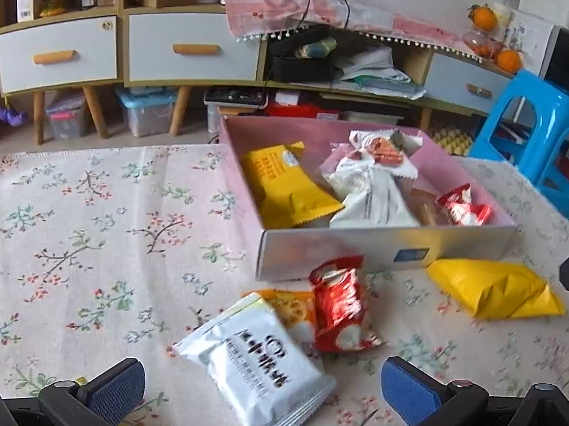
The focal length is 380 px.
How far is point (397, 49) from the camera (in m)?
1.101
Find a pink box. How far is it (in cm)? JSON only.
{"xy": [385, 252], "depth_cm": 28.1}
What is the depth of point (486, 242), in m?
0.306
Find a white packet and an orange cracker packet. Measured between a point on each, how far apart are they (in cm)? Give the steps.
White packet: at (258, 371), depth ≈ 20.3 cm
Orange cracker packet: at (289, 305), depth ≈ 24.9 cm
Difference across the image ≈ 3.8 cm
Depth difference = 24.9 - 20.3 = 4.6 cm
Straight-line distance = √(difference across the image² + depth difference²) = √(3.8² + 4.6²) = 6.0 cm
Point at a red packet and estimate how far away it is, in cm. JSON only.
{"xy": [340, 308], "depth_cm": 24.5}
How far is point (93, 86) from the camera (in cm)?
94.1
